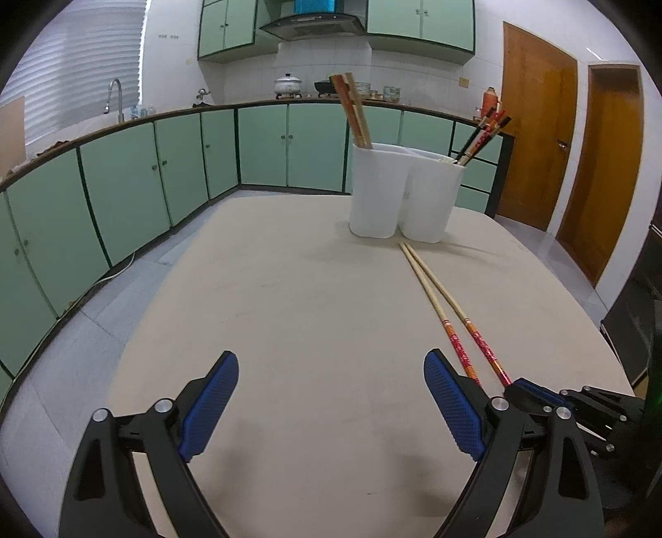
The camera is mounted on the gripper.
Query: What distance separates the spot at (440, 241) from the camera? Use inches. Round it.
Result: About 14 in from the camera.
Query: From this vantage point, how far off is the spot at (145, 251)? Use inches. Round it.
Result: Roughly 48 in from the viewpoint.
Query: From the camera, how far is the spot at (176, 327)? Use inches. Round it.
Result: Estimated at 8 in.
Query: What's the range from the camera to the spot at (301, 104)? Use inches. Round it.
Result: The camera is 59 in from the spot at (301, 104).
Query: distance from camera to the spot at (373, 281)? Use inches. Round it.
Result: That's 10 in.
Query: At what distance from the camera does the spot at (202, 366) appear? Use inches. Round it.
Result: Its depth is about 7 in.
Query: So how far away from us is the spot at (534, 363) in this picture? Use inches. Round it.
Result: It's 7 in away.
